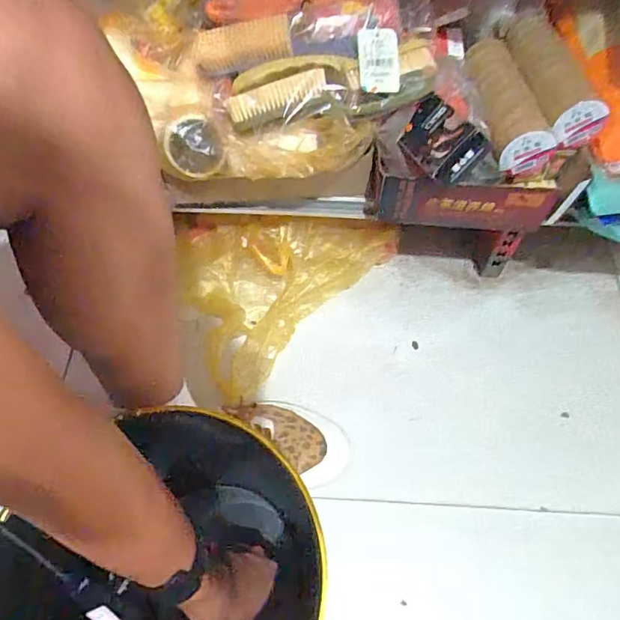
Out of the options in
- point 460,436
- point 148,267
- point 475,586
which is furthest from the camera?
point 460,436

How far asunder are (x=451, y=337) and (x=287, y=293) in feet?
0.80

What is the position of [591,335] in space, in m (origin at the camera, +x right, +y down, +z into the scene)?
(0.397, 0.035, 0.692)

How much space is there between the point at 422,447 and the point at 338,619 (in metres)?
0.22

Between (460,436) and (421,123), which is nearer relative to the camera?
(421,123)

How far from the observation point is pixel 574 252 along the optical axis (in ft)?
2.49

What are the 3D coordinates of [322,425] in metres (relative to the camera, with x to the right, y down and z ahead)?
(0.016, 0.146, 0.619)

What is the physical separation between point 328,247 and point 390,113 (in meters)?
0.22

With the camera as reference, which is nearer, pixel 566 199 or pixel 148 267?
pixel 148 267

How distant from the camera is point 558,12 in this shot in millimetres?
593

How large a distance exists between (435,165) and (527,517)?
1.401 ft

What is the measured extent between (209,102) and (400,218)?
252mm

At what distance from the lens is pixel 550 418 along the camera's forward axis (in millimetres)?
650

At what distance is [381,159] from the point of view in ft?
1.76

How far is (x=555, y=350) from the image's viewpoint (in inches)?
27.00

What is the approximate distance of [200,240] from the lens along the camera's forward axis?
71.6cm

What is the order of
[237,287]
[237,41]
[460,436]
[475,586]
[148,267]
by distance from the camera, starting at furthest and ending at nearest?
[237,287], [460,436], [475,586], [237,41], [148,267]

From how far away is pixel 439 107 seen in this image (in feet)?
1.69

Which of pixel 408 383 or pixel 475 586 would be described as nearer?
pixel 475 586

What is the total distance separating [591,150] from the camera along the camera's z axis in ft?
1.85

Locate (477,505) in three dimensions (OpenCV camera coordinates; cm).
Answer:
(20.4, 23.7, 59.8)

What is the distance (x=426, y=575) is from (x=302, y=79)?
56.1cm

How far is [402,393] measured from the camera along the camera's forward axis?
0.67 m
